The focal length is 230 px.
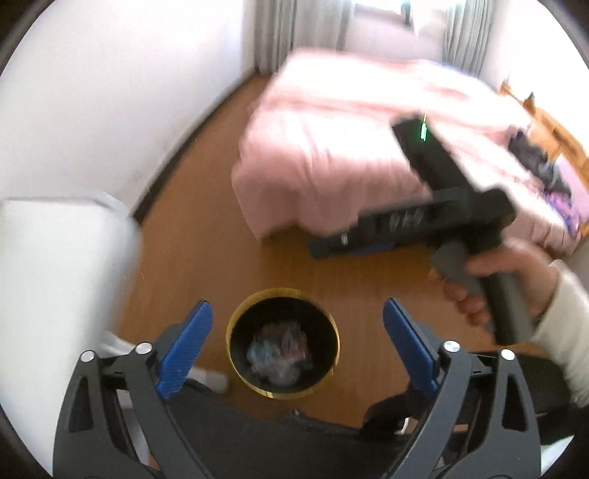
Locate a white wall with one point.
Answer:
(110, 92)

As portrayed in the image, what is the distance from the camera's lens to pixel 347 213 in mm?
621

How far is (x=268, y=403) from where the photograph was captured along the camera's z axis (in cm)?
56.5

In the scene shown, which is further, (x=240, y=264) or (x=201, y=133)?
(x=201, y=133)

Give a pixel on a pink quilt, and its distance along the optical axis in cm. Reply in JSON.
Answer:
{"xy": [331, 140], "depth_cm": 55.9}

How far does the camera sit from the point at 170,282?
0.76 metres

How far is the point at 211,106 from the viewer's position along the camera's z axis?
127.9 cm

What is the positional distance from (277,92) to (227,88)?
1.02 m

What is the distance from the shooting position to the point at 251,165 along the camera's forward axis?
548mm

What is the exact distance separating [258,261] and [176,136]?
0.83 metres

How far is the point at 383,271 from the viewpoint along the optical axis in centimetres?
81.4

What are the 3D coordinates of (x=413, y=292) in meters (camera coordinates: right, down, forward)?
(0.458, 0.198, 0.764)

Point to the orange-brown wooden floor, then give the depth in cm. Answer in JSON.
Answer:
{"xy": [206, 221], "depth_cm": 91.4}

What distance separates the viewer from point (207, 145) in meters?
1.23

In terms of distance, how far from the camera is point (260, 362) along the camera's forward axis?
0.58 m

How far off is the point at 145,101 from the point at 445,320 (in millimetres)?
1505

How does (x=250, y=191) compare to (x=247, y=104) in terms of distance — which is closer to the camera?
(x=250, y=191)

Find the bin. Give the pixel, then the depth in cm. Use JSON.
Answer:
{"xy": [282, 343], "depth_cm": 61.9}

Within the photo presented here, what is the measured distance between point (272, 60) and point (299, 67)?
1.35 meters

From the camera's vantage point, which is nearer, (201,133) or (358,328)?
(358,328)

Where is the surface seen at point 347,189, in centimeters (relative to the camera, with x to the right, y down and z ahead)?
(13.6, -12.9, 55.5)
